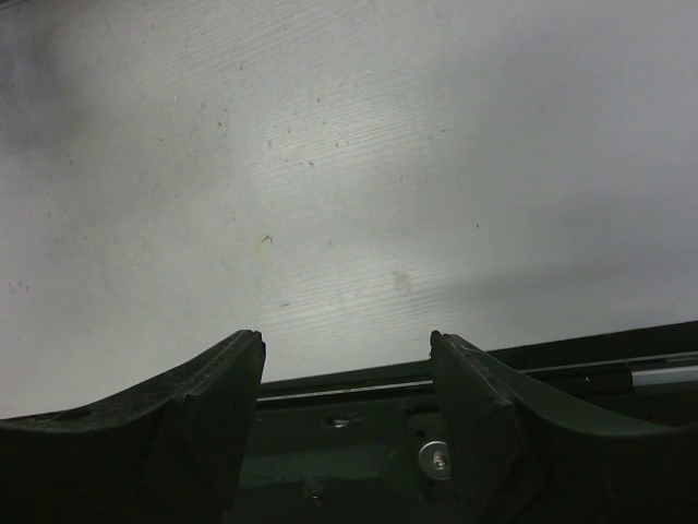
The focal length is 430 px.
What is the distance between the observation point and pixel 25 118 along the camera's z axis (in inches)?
12.93

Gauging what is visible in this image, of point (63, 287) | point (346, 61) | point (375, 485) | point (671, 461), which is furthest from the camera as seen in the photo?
point (63, 287)

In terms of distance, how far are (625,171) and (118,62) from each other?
0.338m

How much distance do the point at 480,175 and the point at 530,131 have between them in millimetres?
37

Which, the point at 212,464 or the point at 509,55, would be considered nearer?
the point at 212,464

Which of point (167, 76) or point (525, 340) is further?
point (167, 76)

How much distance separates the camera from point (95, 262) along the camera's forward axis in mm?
340

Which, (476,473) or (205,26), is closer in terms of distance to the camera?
(476,473)

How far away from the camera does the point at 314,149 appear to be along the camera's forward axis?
0.922 ft

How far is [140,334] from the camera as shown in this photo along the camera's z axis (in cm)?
34.4

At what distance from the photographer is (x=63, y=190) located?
1.094 ft

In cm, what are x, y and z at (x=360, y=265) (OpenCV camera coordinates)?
(0.9, 0.4, 29.0)

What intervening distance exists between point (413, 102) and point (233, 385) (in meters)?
0.208

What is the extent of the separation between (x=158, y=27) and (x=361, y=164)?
0.554 ft

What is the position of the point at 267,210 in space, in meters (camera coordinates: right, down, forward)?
(-0.055, -0.035, 0.297)

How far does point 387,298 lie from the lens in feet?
0.949

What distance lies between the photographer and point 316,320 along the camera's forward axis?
0.305 metres

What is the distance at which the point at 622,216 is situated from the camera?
0.247m

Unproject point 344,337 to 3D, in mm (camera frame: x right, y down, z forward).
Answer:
(-2, 54, 303)

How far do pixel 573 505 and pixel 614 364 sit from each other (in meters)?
0.250

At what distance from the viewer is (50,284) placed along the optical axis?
0.356 m

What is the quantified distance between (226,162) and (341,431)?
8.36 inches

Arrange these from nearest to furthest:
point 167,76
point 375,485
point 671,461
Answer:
point 671,461 → point 167,76 → point 375,485
